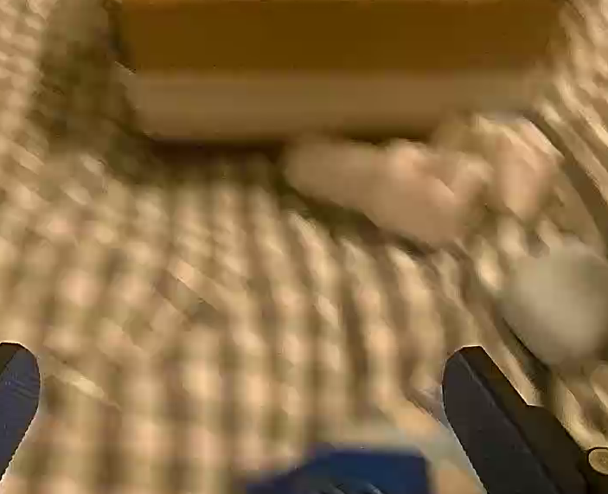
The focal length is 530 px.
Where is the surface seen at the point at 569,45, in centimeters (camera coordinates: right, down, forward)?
(17.7, -12.6, 29.9)

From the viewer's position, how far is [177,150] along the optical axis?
10.96 inches

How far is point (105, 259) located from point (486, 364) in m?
0.131

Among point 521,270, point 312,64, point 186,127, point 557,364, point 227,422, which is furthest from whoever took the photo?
point 186,127

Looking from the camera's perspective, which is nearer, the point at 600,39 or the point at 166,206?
the point at 166,206

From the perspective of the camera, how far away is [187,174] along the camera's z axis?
0.882ft

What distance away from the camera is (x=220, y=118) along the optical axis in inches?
9.91

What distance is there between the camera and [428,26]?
21.1 cm

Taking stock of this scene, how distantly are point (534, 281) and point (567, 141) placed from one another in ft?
0.311

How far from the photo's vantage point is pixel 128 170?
260 millimetres

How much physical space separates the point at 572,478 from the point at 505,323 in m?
0.131

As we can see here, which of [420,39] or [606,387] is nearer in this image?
[606,387]

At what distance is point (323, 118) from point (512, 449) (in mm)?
201

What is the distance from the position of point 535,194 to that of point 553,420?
0.180 metres

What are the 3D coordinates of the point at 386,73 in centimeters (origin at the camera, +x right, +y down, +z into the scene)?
(3.9, -7.8, 23.3)

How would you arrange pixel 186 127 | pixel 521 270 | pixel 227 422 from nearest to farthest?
pixel 227 422 < pixel 521 270 < pixel 186 127

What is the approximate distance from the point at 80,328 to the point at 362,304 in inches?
4.06

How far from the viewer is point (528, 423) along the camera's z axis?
0.272 ft

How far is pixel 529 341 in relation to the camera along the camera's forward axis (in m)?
0.183

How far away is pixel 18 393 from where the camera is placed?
0.308ft

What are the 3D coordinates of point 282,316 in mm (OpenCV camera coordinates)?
(-8, 25, 190)

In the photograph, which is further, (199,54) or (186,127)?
(186,127)

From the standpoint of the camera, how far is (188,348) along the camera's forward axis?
16.4cm
